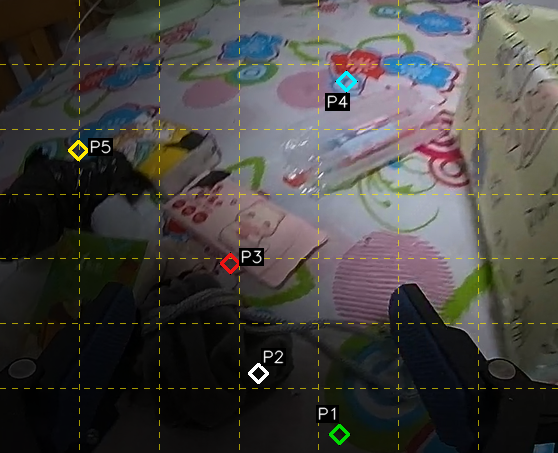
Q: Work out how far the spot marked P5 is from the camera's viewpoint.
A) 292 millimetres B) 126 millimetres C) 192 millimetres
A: A) 292 millimetres
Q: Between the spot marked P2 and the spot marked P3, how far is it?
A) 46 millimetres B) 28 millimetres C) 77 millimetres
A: C) 77 millimetres
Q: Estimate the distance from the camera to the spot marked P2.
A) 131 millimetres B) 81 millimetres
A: A) 131 millimetres
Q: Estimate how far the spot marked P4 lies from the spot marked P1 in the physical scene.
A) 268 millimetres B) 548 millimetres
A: A) 268 millimetres
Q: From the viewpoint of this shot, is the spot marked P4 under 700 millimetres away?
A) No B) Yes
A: B) Yes
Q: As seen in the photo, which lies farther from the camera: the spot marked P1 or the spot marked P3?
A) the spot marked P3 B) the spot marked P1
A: A) the spot marked P3
